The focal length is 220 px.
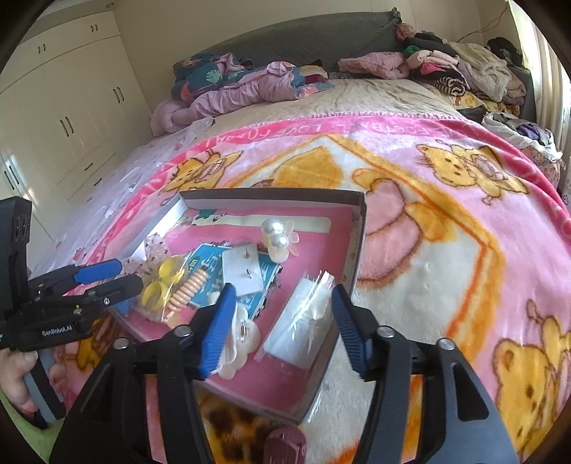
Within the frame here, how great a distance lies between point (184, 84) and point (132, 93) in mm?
1637

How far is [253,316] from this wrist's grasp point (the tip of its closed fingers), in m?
0.081

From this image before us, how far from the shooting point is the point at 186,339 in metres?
0.070

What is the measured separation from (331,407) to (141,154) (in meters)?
1.383

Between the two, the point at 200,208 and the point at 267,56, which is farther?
the point at 267,56

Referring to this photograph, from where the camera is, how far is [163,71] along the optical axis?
5.629 feet

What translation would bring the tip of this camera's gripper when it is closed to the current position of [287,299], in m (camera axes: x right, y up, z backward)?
(0.002, -0.024, -0.070)

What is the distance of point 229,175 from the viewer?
41.5cm

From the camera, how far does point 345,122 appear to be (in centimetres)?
49.6

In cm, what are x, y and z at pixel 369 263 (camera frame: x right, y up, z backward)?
(8.6, -2.9, -20.6)

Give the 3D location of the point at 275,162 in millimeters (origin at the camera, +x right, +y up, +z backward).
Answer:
(-16, 141, -410)

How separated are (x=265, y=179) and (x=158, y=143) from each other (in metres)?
1.054

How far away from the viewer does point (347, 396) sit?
126 millimetres

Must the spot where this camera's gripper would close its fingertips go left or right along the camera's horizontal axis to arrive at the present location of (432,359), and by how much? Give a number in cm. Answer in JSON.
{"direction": "right", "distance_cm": 5.5}

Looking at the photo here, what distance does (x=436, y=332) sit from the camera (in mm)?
134

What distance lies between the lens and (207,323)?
0.083m

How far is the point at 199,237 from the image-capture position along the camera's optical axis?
30.1cm

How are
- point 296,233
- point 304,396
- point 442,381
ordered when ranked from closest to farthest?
1. point 442,381
2. point 304,396
3. point 296,233

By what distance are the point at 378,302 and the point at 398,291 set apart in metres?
0.021

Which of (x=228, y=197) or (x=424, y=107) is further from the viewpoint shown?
(x=424, y=107)

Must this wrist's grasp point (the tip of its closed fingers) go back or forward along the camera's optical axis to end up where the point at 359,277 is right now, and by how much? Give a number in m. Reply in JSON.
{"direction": "forward", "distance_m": 0.071}

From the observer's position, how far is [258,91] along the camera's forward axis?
102.0 cm

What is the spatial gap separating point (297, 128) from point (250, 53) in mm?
1584

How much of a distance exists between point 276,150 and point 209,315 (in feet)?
1.377

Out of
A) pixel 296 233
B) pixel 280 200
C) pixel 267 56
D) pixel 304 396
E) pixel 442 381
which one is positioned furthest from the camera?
pixel 267 56

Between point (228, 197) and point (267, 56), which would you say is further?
point (267, 56)

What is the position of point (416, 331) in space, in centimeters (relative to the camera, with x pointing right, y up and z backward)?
(10.8, -7.9, -14.2)
